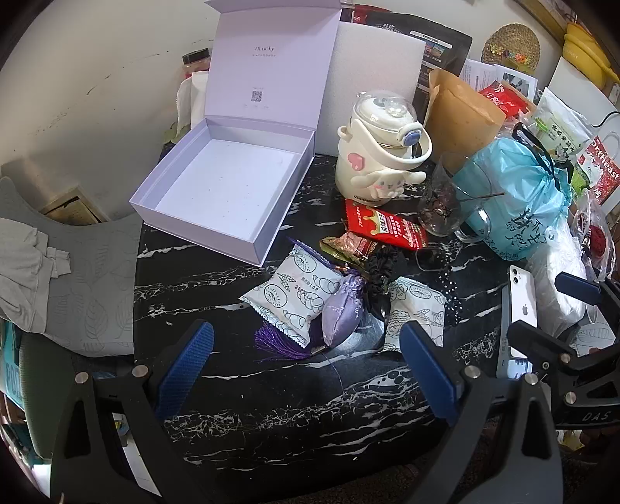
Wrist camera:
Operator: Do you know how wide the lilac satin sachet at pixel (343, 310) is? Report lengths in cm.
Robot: 4.2 centimeters.
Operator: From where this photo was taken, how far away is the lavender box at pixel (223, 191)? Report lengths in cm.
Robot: 38.5 centimeters.
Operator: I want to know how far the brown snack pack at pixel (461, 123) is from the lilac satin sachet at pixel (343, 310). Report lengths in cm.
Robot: 36.6 centimeters.
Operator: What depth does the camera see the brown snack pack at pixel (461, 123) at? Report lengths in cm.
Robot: 30.3 centimeters.
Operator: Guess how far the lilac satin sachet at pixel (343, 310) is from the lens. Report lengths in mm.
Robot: 247 millimeters.
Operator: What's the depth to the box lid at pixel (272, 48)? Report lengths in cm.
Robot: 29.3 centimeters.
